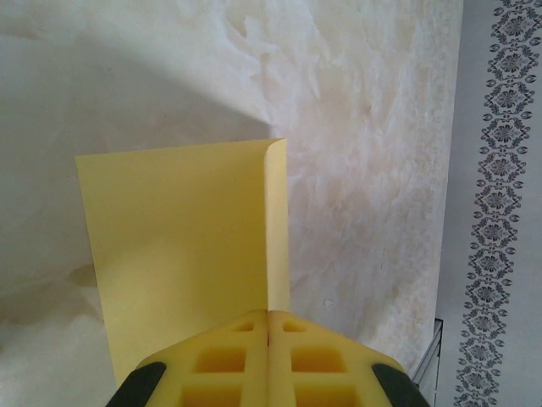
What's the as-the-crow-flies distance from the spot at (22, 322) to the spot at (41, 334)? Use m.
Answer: 0.007 m
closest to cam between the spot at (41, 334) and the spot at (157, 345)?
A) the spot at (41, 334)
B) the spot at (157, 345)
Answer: A
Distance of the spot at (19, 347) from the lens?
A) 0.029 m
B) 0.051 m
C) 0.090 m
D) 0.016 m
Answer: C
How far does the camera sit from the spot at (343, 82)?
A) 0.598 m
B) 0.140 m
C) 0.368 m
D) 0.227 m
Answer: D
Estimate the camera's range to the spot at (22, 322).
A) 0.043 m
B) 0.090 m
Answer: B
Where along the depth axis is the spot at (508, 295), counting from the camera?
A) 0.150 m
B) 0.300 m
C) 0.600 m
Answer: C
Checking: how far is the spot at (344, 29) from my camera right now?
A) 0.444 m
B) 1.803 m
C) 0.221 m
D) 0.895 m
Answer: C
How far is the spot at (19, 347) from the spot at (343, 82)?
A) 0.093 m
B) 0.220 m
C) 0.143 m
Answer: B
